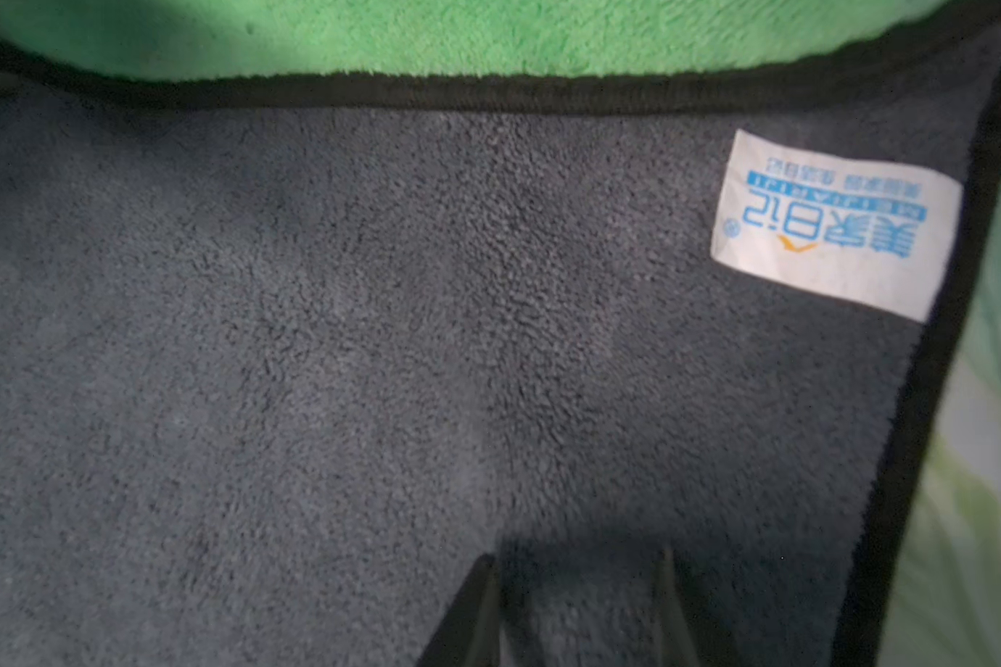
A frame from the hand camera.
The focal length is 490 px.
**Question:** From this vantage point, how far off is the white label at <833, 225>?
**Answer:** 98 mm or so.

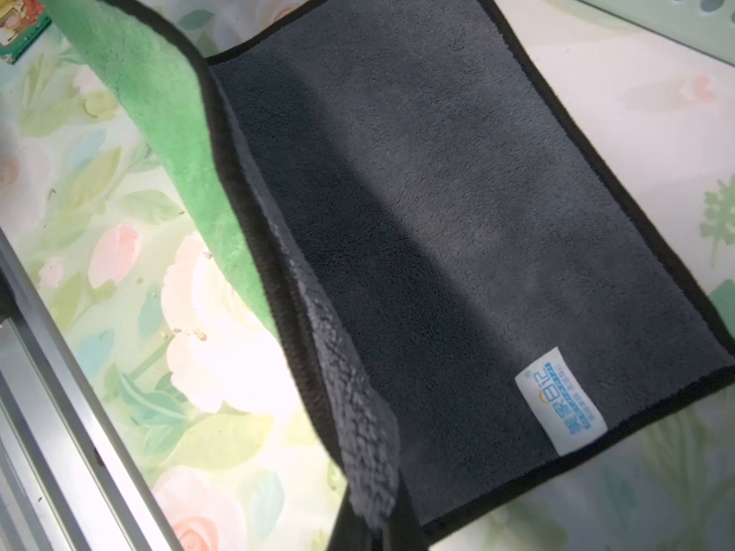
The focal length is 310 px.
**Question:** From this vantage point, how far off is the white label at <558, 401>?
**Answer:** 154 mm or so.

